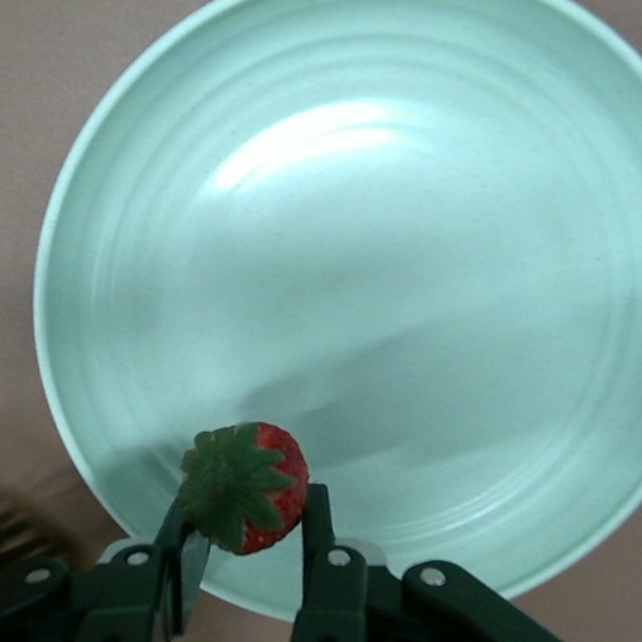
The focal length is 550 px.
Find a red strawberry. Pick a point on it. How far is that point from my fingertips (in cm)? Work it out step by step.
Where the fingertips would meet: pixel (252, 516), depth ≈ 16.4 cm
Red strawberry: pixel (243, 493), depth ≈ 12.4 cm
Forward = object depth − fingertip depth = 12.4 − 16.4 = -4.0 cm
Right of the fingertips ≈ 0.0 cm
Down from the fingertips ≈ -2.0 cm
Distance = √(forward² + right² + down²) = √((-4.0)² + 0.0² + (-2.0)²) = 4.5 cm
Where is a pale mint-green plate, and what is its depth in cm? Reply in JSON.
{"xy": [390, 212], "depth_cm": 17.0}
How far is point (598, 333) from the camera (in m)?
0.175
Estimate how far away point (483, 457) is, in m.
0.186
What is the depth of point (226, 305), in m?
0.175
